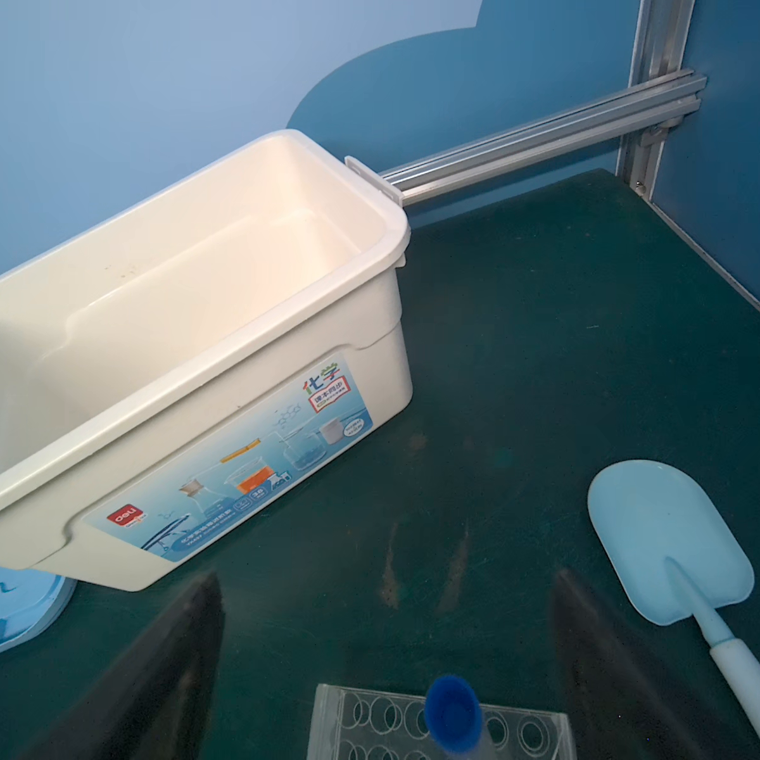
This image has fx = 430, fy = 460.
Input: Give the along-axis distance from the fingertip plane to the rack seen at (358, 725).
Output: 5.6 cm.
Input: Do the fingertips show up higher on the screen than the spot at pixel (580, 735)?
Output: Yes.
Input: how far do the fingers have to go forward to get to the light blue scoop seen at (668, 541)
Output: 12.0 cm.
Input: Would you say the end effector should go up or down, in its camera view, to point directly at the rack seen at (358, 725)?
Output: Down.
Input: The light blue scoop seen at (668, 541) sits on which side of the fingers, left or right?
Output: Right.
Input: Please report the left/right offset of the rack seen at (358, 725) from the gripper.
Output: Left 0.8 cm.
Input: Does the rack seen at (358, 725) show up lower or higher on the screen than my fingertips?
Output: Lower.
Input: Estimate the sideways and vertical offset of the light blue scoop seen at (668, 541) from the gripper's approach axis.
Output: Right 18.2 cm and down 13.2 cm.
